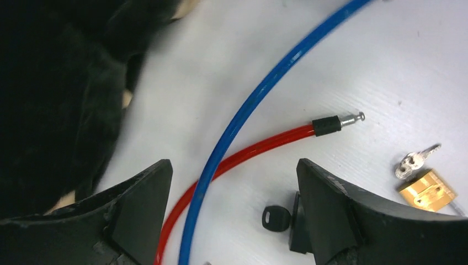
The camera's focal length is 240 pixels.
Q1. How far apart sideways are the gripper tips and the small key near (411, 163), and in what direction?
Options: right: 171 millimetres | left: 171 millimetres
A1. right: 171 millimetres

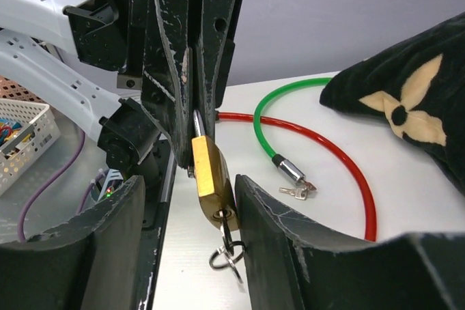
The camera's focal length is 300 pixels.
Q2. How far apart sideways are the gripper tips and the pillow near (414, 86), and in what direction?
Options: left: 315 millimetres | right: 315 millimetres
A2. right: 315 millimetres

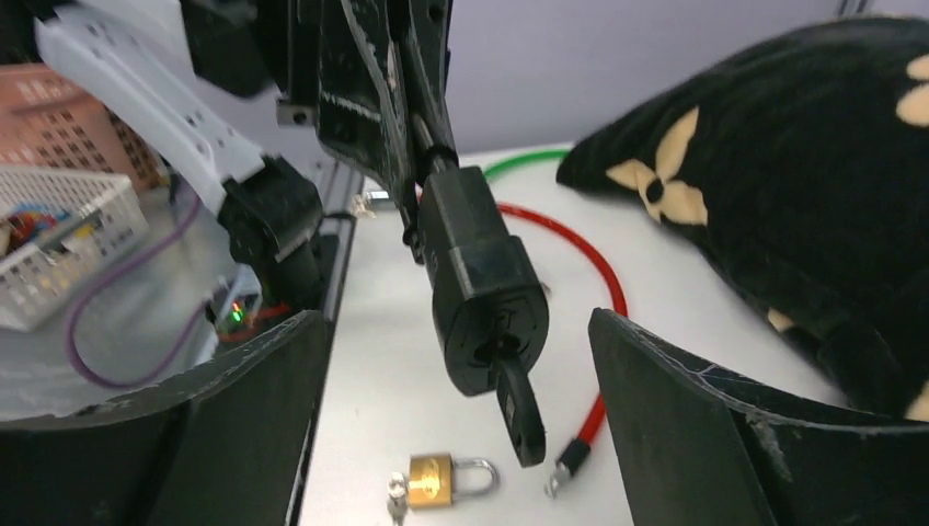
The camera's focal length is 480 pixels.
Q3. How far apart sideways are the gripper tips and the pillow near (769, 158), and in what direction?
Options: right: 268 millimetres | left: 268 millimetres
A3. right: 268 millimetres

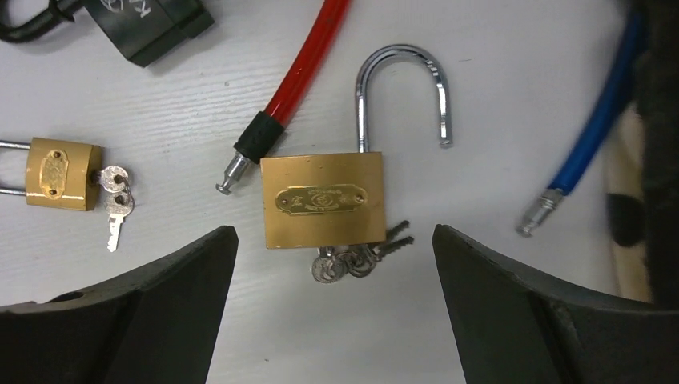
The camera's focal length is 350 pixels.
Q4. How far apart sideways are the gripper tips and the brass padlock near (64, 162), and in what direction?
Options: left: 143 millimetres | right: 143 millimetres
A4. left: 143 millimetres

